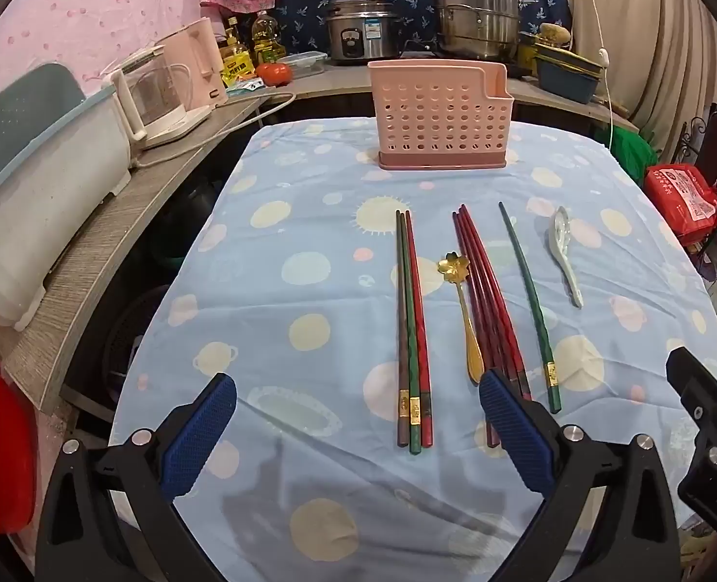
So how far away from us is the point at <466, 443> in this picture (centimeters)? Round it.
Its depth is about 17 cm.
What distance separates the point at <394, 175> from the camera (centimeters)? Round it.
I'd say 37 cm.
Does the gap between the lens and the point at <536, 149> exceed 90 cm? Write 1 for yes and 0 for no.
0
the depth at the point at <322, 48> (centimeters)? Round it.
It's 96 cm away.
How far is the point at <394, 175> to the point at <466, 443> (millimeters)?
Just about 324 mm.
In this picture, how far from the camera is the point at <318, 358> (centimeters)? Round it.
About 23 cm from the camera.
